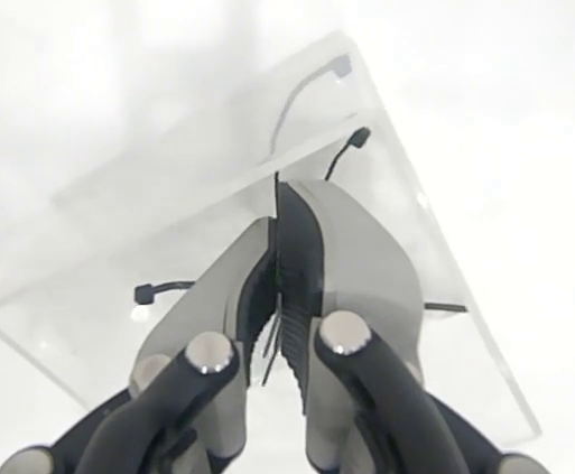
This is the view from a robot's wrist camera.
Along the viewing direction, how far away is the spot at pixel (482, 110)?
(a) 0.118 metres (b) 0.180 metres (c) 0.274 metres
(a)
i need the depth for the spot at pixel (284, 223)
(a) 0.053 metres (b) 0.106 metres (c) 0.075 metres (d) 0.150 metres
(b)
Could you check if the spot at pixel (395, 353) is closer to the camera than 0.1 metres?
(a) Yes (b) No
(a)
Give me the range from the camera to the spot at pixel (280, 403).
(a) 0.417 metres (b) 0.183 metres (c) 0.276 metres
(b)
